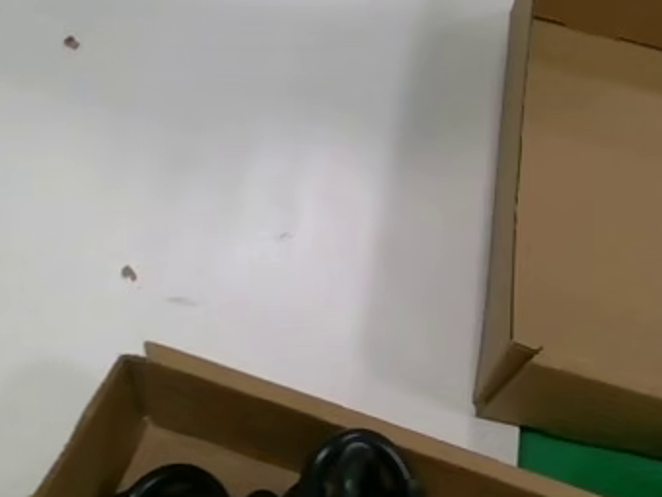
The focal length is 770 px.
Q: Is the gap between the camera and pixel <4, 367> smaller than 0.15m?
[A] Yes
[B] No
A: [B]
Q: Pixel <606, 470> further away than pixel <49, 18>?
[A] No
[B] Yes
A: [A]
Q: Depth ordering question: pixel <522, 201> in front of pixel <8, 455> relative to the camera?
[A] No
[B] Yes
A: [A]
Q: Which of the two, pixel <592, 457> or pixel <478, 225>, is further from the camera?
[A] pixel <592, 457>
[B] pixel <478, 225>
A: [B]
